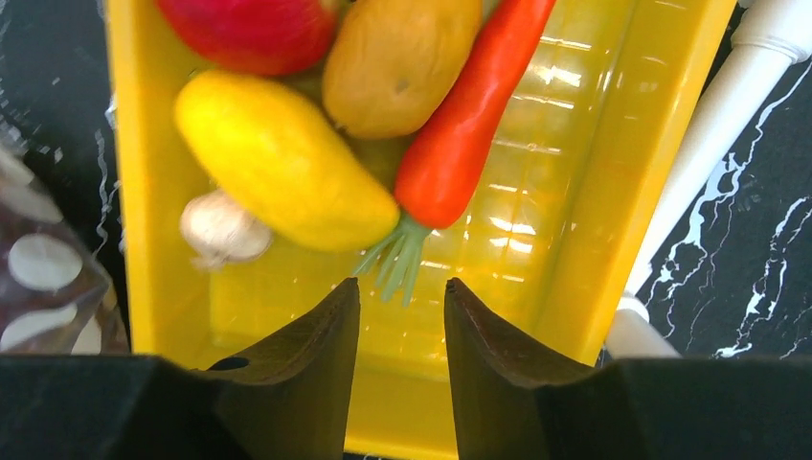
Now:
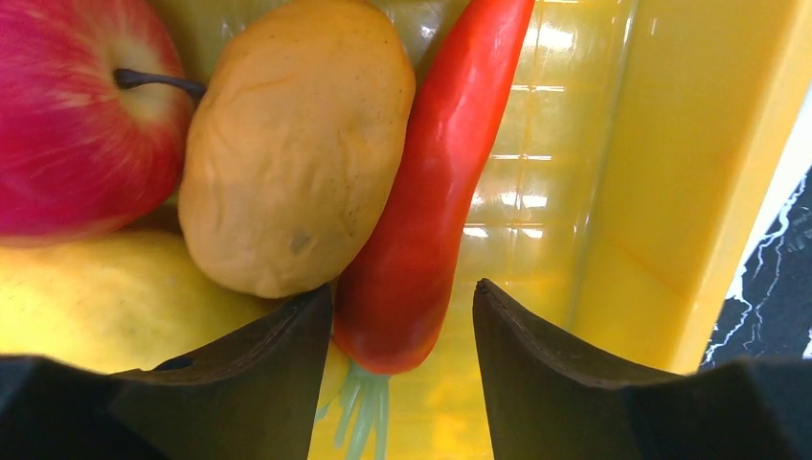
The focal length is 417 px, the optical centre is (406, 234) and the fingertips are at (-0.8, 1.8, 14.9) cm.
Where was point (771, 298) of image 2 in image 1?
[723, 250]
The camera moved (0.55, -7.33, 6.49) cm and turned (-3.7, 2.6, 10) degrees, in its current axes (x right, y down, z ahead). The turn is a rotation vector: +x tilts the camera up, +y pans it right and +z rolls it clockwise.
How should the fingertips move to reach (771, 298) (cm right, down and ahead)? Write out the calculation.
Same point in image 1: (723, 250)
Lens distortion: small
With the camera's turn undone = (723, 250) rotated by (3.7, -2.6, -10) degrees = (691, 171)
Disparity in y = 171 − 298 = -127 px
Pixels from centre = 171 − 234 = -63 px
Depth = (focal length × move down − pixels from centre × move ahead) ÷ disparity = (417 × (-7.33) − (-63) × 6.49) ÷ (-127) = (-3056.61 − (-408.87)) ÷ (-127) = -2647.74 ÷ (-127) = 20.8 cm
Right of the camera ≈ 18.5 cm
Down from the camera ≈ 3.3 cm
Offset = (right, down, depth) − fingertips = (18.5, 3.3, 20.8) − (-0.8, 1.8, 14.9) = (19.3, 1.5, 5.9) cm
Would closing now pinch that exact spot? no
